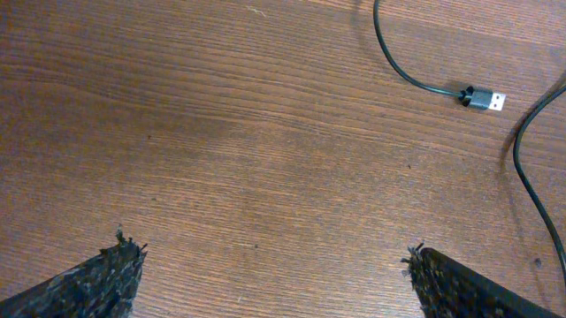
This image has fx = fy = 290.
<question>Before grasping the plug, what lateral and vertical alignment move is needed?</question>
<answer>right by 0.144 m, up by 0.021 m</answer>
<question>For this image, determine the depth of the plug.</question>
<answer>0.208 m</answer>
